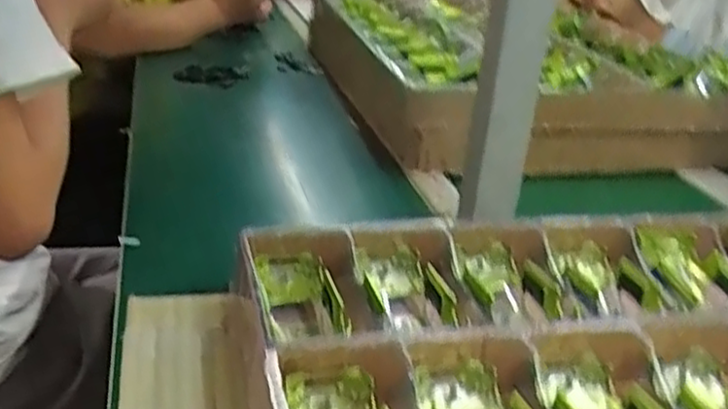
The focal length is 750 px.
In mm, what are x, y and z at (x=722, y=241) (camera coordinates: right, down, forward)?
(302, 31, 647)

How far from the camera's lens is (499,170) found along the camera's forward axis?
2.156ft

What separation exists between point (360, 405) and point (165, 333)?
16.4cm

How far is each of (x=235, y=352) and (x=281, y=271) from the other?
8.5cm

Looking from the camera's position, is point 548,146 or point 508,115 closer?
point 508,115

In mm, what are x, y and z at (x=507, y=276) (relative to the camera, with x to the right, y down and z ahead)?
(113, 57, 599)

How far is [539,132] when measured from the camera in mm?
833

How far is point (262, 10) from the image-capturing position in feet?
4.624

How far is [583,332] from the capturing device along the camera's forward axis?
1.584ft

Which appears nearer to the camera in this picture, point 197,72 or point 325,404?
point 325,404

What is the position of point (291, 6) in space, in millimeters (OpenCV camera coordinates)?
(-146, -397, 1516)

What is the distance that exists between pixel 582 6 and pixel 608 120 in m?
0.573

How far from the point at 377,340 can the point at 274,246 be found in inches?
5.83

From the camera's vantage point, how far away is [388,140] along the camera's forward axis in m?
0.878

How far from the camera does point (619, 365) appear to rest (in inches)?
19.64

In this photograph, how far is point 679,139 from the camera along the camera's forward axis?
882 mm

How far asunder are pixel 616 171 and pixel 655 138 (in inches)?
2.19

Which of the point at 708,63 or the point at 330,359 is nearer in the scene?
the point at 330,359

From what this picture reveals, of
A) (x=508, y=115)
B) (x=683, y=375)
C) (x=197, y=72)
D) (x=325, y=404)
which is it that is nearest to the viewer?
(x=325, y=404)

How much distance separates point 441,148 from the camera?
84.2 cm

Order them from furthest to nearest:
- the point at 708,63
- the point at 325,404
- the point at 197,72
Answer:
the point at 197,72, the point at 708,63, the point at 325,404

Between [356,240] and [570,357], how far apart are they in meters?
0.179

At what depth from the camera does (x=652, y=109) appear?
2.862 ft
